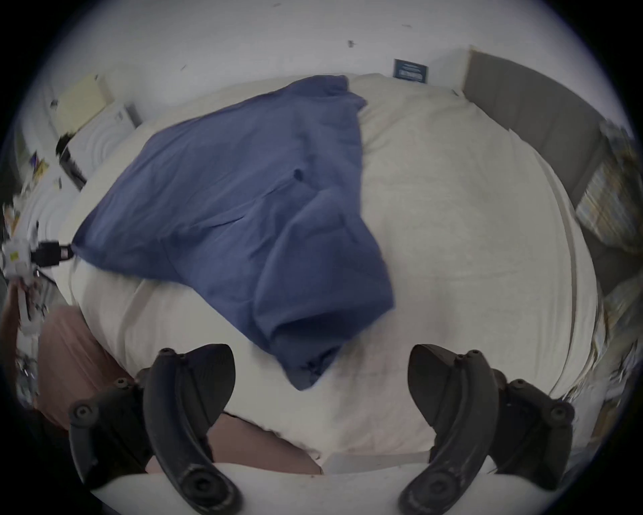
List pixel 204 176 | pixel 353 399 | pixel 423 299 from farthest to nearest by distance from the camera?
pixel 204 176 > pixel 423 299 > pixel 353 399

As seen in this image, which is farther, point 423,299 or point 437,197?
point 437,197

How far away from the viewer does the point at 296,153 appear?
0.203 metres

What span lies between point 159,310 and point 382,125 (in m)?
0.384

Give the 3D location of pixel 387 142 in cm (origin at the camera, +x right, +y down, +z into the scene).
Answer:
(9.0, -15.7, 22.0)

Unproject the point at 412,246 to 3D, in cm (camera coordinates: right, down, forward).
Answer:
(7.7, -1.0, 15.1)

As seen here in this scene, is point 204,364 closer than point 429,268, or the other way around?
point 204,364

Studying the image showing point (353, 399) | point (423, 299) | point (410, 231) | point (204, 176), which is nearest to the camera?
point (353, 399)

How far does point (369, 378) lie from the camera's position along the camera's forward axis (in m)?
0.112

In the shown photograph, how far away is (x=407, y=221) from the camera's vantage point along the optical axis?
0.162 m

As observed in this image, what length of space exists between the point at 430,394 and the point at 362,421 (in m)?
0.065

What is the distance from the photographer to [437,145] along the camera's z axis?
22.0cm

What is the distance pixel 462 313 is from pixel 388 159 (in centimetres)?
18.5

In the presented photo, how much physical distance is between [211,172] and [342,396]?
29.2cm

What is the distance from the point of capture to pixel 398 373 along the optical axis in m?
0.112

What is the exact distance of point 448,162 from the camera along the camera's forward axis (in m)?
0.201

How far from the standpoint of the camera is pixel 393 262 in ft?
0.479

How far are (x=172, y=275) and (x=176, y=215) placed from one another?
8.0 centimetres

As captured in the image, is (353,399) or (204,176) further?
(204,176)

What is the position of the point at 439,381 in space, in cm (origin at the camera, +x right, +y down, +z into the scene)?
(5.2, 5.4, 6.1)

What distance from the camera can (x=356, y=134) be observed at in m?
0.218

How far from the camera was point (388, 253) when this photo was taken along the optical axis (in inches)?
5.87

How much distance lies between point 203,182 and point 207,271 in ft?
0.454
